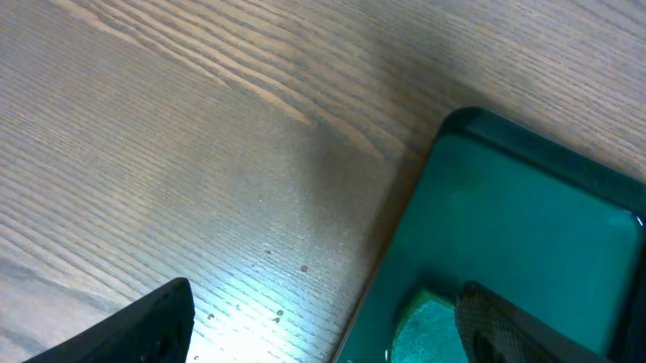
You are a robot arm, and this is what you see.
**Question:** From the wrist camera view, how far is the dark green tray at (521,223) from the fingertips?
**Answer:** around 21.6 centimeters

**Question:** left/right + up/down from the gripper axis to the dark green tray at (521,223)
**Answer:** right: 15.1 centimeters, then down: 6.6 centimeters

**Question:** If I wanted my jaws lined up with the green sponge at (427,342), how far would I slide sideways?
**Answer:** right: 6.6 centimeters

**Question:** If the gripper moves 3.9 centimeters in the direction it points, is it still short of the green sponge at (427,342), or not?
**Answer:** yes

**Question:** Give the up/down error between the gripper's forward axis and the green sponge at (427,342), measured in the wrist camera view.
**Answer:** down: 11.3 centimeters

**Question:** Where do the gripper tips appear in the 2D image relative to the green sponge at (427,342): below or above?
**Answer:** above

